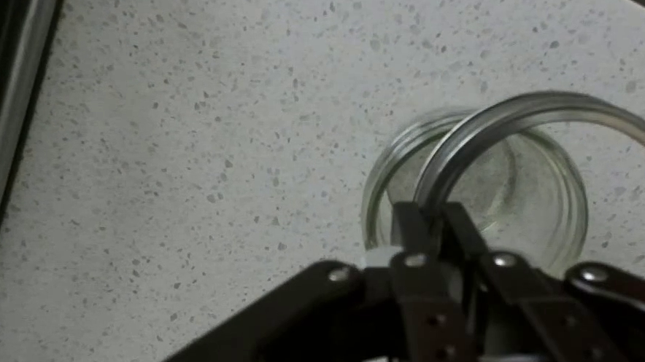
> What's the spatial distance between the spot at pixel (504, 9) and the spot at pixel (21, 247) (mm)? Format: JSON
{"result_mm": 270}
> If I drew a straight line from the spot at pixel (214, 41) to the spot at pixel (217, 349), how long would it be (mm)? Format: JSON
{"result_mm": 182}
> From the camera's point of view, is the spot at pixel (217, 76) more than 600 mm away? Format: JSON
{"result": false}
